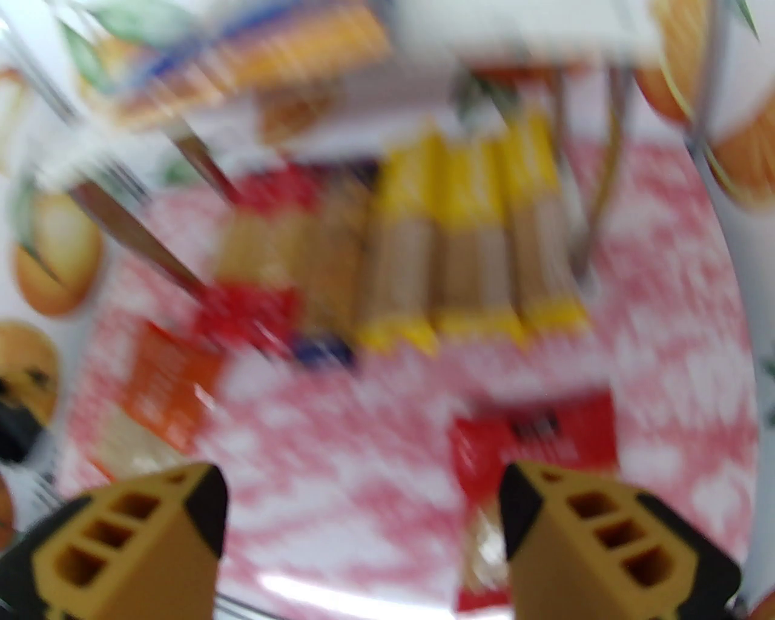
The left/right gap between the gripper fingers and the yellow spaghetti pack located at (474, 287) measures 10.4 cm right.
Horizontally, the red spaghetti pack located at (569, 431) is offset from the gripper to the right.
